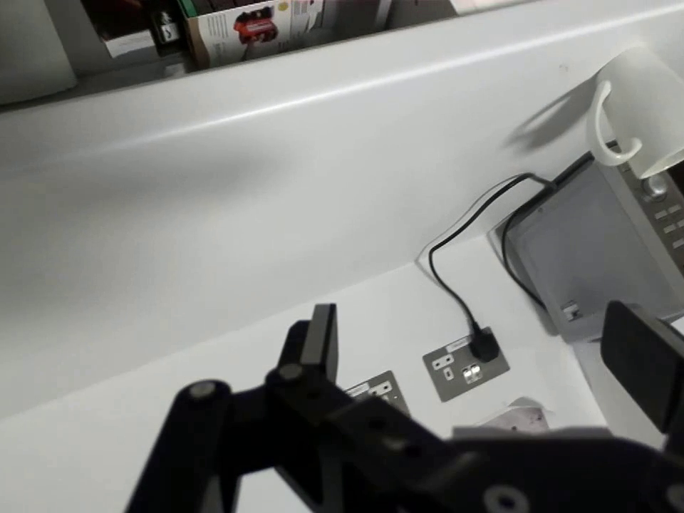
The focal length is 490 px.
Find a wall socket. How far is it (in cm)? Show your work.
Pixel: (465, 363)
Opposite edges: (454, 341), (476, 386)
Size in pixels = √((476 - 454)² + (386 - 341)²) = 50 px
Actual size ≈ 8.6 cm
Distance from the camera = focal length × actual size / size in pixels = 490 × 8.6 / 50 = 84.3 cm
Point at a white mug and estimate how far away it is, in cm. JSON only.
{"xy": [657, 117], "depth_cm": 41.0}
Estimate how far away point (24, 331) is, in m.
0.433
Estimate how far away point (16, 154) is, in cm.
25.0
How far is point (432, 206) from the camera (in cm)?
62.5
